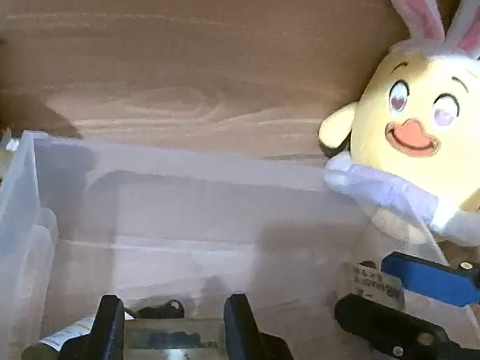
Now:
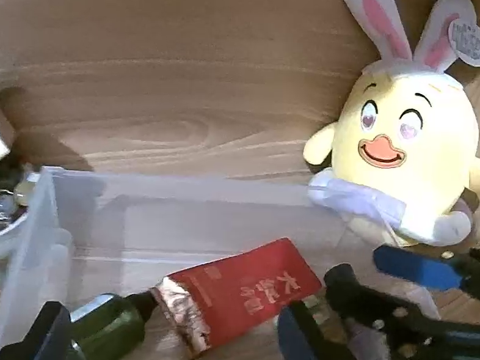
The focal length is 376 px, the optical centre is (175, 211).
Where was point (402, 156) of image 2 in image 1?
[436, 145]
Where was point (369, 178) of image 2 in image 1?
[397, 166]
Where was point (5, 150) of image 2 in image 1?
out of view
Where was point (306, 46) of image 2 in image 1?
[332, 16]
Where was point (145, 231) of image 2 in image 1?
[142, 213]
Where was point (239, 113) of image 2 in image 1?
[253, 85]
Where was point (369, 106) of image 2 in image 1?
[399, 86]
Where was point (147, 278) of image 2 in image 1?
[143, 270]
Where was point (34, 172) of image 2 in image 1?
[13, 138]
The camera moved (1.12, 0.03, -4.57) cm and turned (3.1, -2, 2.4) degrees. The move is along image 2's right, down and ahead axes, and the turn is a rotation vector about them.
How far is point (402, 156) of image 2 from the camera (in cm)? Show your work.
In image 1: (436, 145)
Lens distortion: too large to triangulate
Depth by eye ≈ 27.5 cm
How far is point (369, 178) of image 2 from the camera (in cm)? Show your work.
In image 1: (397, 166)
Lens distortion: too large to triangulate
Depth by eye ≈ 29.9 cm
